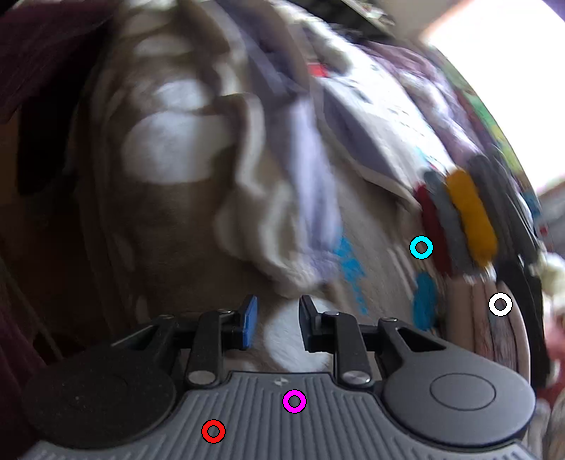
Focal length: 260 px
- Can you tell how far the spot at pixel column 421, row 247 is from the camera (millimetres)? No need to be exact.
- Around 412 mm.
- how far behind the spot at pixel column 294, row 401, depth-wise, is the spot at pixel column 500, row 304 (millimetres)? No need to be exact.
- Approximately 235 mm.
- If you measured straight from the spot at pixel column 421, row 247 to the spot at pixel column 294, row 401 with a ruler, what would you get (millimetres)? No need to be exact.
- Estimated: 438 mm.
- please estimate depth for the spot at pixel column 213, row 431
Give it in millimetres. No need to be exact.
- 39 mm, roughly.
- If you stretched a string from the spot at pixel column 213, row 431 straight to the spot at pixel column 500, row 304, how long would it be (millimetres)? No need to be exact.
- Just about 431 mm.
